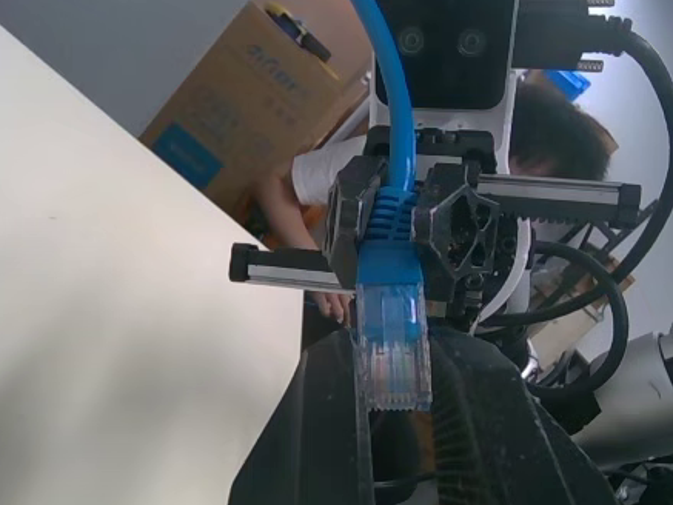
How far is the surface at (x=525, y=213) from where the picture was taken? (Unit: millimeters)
168 mm
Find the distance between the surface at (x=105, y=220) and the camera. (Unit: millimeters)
412 mm
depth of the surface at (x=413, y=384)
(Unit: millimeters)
85 mm
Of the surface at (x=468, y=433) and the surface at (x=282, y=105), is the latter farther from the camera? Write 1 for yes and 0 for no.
1
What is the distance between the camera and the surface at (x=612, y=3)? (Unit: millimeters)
174 mm
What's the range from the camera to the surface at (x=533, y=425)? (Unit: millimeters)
68 mm
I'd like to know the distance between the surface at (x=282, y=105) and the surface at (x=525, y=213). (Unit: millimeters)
1112 mm
